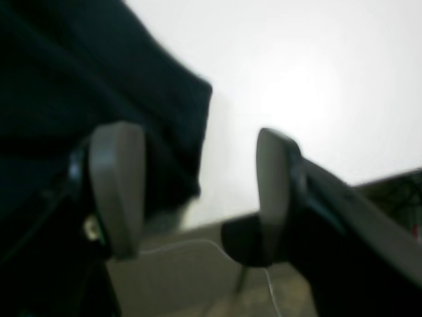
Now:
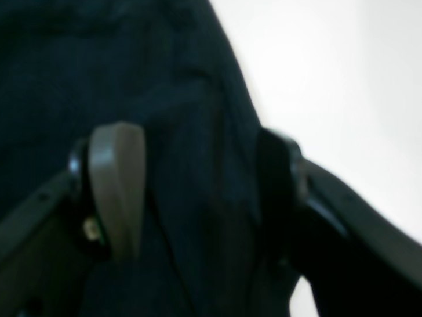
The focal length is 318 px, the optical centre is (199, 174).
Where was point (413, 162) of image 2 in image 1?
out of view
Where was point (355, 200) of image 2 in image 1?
on the gripper
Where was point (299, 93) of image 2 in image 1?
out of view
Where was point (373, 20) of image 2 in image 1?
out of view
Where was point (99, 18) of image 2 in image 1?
out of view
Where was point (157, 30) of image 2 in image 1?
out of view
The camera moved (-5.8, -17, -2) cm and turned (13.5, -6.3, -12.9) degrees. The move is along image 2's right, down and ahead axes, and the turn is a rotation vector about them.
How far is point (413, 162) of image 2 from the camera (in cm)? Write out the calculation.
Match in image 1: out of view, so can't triangulate
Estimated depth: about 19.3 cm
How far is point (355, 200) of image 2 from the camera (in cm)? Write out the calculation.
Match in image 1: it moves with the camera, so can't triangulate
Estimated depth: about 7.6 cm
